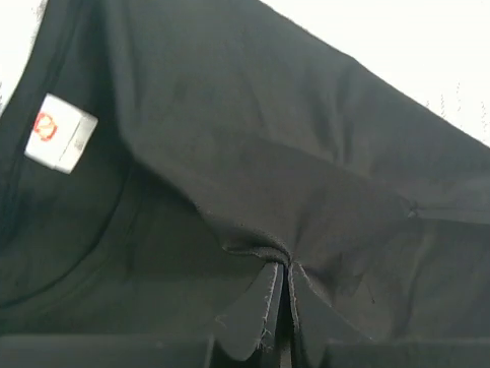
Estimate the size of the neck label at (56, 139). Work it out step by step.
Real size ≈ 3.2 cm
Edges: (44, 164), (73, 106)
Size in pixels = √((73 - 44)² + (164 - 106)²) = 65 px
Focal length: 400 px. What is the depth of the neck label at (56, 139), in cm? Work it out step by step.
Distance from the camera = focal length · real size / size in pixels = 400 · 3.2 / 65 = 19.7 cm
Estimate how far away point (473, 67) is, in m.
0.329
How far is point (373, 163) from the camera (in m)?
0.297
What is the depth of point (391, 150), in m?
0.302
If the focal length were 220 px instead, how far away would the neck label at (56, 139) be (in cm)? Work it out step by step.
Distance from the camera = focal length · real size / size in pixels = 220 · 3.2 / 65 = 10.8 cm
